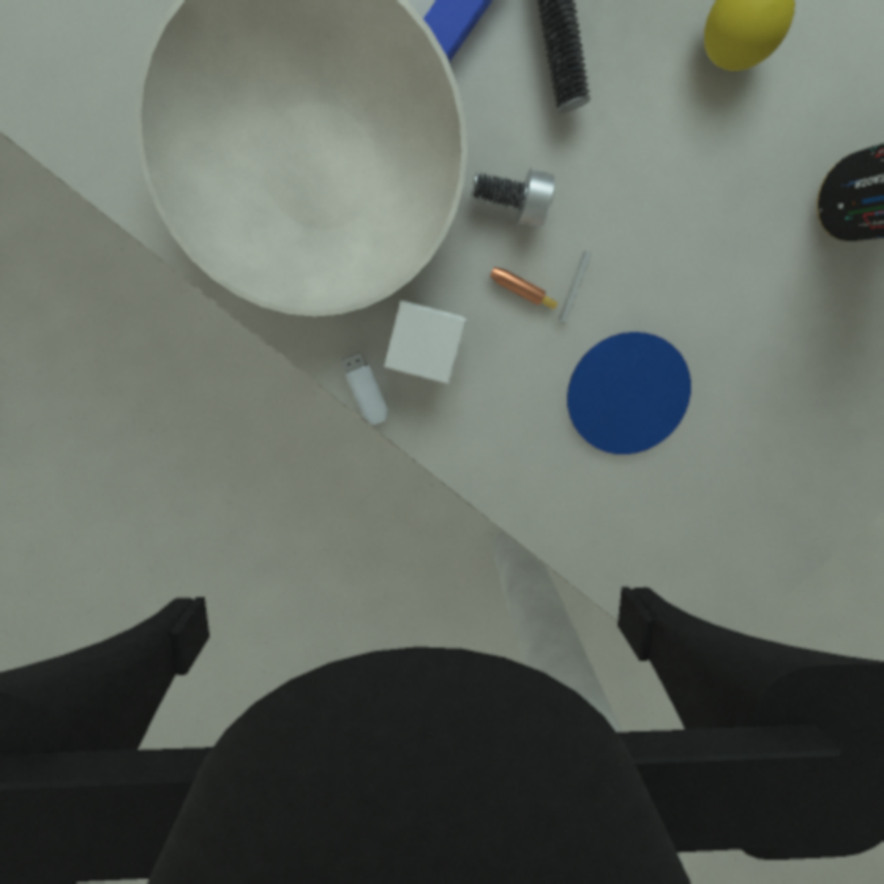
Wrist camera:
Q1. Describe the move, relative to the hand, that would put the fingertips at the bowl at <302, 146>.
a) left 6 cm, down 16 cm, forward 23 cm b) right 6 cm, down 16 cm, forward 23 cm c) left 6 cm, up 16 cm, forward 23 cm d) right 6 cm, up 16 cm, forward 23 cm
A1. c) left 6 cm, up 16 cm, forward 23 cm

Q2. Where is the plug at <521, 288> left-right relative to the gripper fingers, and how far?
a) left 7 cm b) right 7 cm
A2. b) right 7 cm

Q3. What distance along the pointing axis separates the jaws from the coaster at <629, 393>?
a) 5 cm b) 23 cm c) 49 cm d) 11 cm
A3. b) 23 cm

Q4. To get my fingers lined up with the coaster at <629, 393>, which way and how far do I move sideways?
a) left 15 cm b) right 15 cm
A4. b) right 15 cm

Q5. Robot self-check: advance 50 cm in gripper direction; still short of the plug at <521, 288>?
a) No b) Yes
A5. a) No

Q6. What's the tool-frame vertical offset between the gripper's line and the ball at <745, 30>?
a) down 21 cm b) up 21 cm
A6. b) up 21 cm

